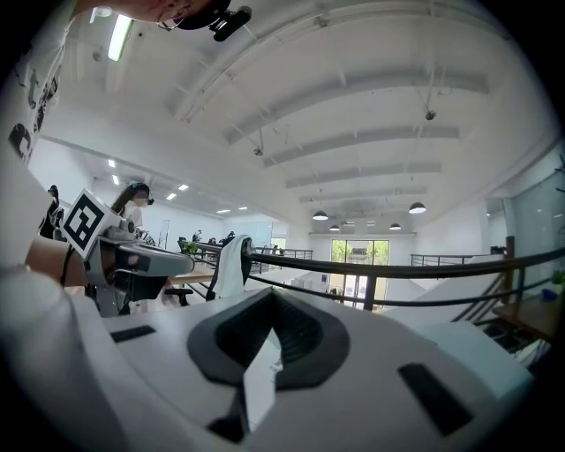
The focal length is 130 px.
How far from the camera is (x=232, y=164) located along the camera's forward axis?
3272 millimetres

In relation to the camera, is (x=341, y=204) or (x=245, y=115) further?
(x=341, y=204)

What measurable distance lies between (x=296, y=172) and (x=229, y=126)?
2569mm

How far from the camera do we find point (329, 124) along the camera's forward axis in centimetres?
244.4

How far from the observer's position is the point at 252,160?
3672 mm

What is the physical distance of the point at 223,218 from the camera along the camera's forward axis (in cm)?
612.2

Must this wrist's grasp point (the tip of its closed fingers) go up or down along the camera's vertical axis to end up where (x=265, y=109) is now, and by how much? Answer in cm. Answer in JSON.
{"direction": "up", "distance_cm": 229.6}

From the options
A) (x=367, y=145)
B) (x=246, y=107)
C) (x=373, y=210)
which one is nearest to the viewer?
(x=246, y=107)

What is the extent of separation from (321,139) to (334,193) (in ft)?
9.005

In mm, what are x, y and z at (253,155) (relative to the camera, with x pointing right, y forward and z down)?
(-671, 3498, -1947)

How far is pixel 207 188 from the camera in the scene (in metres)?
2.731

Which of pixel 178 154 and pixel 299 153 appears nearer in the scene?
pixel 178 154

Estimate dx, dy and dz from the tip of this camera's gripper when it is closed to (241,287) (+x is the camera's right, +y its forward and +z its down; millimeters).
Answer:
(-231, 711, 359)

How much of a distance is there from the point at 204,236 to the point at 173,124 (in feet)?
14.961

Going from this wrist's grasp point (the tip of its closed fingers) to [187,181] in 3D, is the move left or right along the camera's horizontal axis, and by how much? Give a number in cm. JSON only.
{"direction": "left", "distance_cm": 184.7}

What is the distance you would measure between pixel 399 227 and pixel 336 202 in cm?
297.1

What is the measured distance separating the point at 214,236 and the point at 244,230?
153.5 centimetres

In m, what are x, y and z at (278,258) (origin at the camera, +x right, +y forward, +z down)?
(0.007, 1.069, 0.273)

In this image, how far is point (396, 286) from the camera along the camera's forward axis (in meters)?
4.409

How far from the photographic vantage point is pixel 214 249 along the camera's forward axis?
1.604 m

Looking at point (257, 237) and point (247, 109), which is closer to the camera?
point (247, 109)

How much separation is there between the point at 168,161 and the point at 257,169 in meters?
2.493

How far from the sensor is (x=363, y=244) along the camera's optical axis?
5403 millimetres

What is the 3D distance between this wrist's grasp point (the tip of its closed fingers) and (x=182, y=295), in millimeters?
1259

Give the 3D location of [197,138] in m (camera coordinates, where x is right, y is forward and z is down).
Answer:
(-1.835, 2.471, -1.983)

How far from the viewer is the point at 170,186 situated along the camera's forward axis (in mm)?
4213

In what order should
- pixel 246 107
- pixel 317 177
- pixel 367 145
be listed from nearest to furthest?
pixel 246 107, pixel 367 145, pixel 317 177
